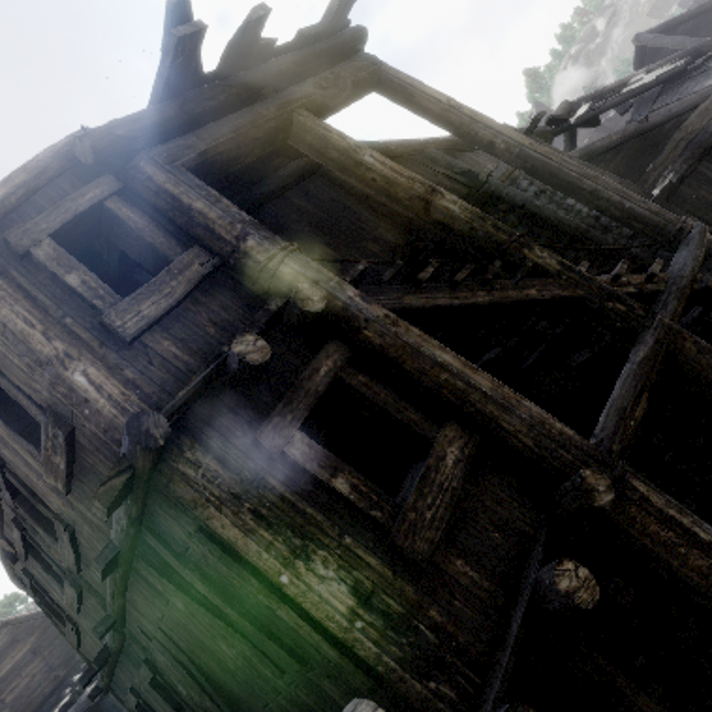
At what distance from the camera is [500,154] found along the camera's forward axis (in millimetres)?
8699

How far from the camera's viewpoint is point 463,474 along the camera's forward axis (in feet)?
16.1

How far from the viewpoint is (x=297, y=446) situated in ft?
15.1

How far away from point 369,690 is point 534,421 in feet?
8.11

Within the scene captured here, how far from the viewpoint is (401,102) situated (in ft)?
29.2

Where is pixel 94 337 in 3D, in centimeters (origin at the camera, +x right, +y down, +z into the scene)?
(-215, -16, 468)

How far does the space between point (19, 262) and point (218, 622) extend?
11.7 ft

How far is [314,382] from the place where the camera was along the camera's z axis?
5.01 metres

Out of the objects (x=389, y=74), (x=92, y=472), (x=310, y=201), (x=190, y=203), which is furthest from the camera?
(x=310, y=201)

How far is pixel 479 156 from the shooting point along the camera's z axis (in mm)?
12766

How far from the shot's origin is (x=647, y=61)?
2704cm

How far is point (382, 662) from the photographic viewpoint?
12.7ft

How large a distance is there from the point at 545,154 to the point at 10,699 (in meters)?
20.5

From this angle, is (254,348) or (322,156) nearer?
(254,348)

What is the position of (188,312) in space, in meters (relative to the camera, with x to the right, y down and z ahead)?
(-1.50, -0.39, 5.17)

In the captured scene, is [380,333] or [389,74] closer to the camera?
[380,333]

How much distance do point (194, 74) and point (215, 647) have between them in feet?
19.9

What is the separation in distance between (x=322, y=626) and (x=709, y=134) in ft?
49.6

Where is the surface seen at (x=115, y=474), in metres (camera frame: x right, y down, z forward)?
(-1.68, 0.82, 4.00)

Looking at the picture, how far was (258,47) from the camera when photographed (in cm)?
703

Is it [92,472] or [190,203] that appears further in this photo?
[190,203]

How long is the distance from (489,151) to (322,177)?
119 inches

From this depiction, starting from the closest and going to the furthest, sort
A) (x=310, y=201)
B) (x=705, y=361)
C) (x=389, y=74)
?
(x=705, y=361) < (x=389, y=74) < (x=310, y=201)
